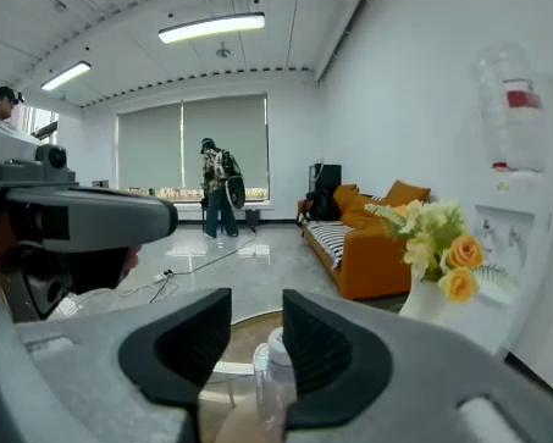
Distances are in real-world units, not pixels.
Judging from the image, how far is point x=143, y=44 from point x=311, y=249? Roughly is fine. about 3.7 metres
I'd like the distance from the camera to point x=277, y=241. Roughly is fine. about 2.6 metres
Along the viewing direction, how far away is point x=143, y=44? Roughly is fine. about 1.5 metres
